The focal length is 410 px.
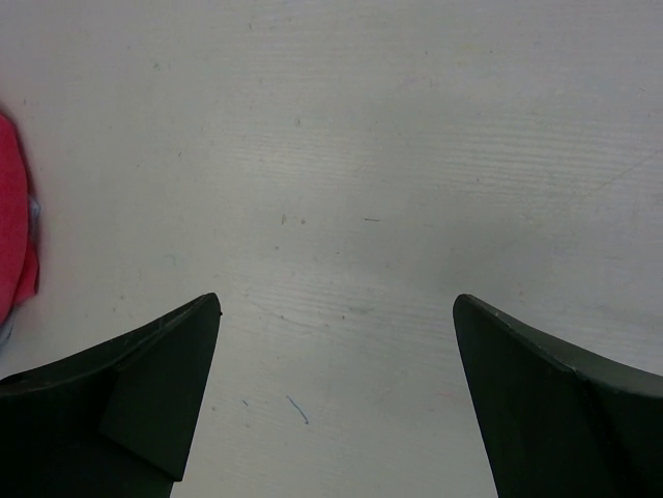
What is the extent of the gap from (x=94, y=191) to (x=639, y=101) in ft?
1.265

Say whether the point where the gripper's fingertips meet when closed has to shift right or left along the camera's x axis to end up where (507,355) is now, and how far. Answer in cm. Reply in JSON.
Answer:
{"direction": "right", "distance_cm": 4.4}

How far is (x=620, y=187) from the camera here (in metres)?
0.205

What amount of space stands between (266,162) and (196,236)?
81mm

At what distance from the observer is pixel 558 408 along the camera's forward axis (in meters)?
0.079

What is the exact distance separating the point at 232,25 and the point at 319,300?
7.83 inches

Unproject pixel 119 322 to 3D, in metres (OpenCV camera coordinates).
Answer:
(-0.189, 0.057, 0.346)

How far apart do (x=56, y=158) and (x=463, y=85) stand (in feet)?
1.139

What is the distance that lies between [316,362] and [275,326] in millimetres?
39

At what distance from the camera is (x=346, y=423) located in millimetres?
275

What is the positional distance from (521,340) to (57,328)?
16.53 inches

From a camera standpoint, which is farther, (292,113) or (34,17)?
(34,17)

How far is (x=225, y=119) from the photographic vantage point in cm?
28.8

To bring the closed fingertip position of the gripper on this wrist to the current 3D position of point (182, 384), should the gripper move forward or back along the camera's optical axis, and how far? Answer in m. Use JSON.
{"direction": "back", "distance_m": 0.034}

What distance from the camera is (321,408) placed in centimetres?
28.1

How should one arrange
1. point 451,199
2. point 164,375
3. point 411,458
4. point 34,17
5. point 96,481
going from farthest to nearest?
point 34,17, point 411,458, point 451,199, point 164,375, point 96,481

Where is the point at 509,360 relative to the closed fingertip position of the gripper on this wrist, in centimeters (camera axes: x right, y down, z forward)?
(4.4, 0.9, -4.7)

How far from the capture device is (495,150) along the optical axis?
8.86 inches

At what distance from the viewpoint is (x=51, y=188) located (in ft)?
1.194

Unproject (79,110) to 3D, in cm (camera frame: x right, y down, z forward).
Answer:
(-22.1, -12.3, 34.2)

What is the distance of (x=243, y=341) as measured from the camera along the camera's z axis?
0.300 metres

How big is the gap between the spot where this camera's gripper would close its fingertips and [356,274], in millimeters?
114

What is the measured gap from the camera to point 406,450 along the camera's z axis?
10.26 inches

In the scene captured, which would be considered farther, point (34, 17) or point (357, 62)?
point (34, 17)

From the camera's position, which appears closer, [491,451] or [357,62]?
[491,451]

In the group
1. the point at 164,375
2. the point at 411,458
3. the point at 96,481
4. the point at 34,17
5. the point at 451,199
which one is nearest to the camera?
the point at 96,481

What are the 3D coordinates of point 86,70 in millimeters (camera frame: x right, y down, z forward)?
(-211, -154, 335)
